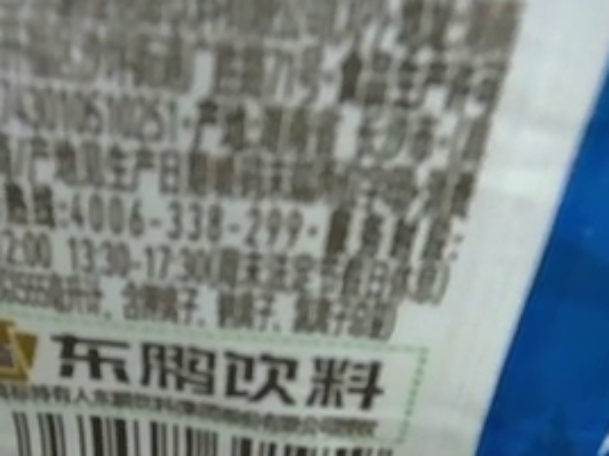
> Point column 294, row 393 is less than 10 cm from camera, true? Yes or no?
Yes
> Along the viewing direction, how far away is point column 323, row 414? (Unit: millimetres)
That's 64 mm.
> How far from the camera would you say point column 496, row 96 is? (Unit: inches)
Maybe 2.1 in.
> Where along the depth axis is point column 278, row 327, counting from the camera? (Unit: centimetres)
I'd estimate 6.1 cm.
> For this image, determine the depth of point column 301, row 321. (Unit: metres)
0.061 m.
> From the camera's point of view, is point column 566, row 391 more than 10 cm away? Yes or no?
No
